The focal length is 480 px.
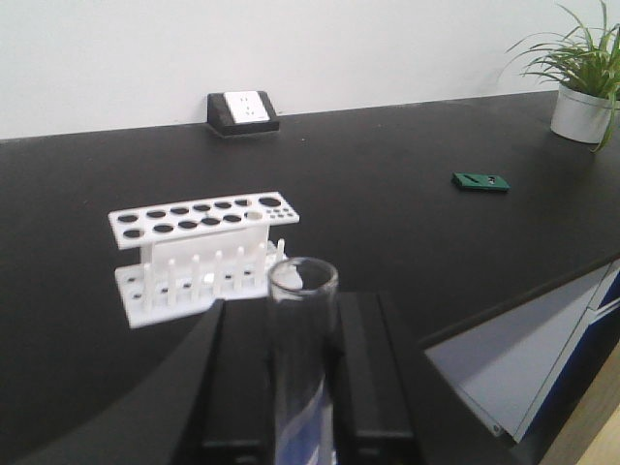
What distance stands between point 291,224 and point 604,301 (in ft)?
2.46

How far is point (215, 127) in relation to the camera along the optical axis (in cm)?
108.5

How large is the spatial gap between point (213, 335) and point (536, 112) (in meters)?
1.71

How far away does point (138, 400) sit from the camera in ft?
0.26

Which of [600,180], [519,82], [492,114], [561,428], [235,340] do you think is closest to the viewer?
[235,340]

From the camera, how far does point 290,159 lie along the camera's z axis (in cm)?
100.3

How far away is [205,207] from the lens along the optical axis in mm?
611

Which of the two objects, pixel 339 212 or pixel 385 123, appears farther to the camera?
pixel 385 123

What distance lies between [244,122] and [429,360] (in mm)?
1021

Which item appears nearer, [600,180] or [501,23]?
[600,180]

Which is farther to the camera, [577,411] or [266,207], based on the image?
[577,411]

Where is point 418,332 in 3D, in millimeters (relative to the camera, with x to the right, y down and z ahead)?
(149, 151, 598)

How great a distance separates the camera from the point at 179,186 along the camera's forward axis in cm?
84.1

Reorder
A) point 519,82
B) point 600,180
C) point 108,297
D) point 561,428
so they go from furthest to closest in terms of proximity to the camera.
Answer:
point 519,82 > point 561,428 > point 600,180 > point 108,297

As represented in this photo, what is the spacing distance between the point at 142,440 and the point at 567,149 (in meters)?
1.45

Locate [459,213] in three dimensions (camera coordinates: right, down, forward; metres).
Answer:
(0.297, 0.004, 0.889)

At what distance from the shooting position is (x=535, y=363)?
1212 mm

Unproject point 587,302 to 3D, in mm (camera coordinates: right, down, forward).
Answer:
(634, 201, 1062)

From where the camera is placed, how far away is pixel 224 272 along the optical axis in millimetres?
614

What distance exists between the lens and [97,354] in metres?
0.50

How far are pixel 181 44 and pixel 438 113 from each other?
780 mm

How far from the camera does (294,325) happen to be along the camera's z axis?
0.10 m

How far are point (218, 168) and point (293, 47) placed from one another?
41.3cm
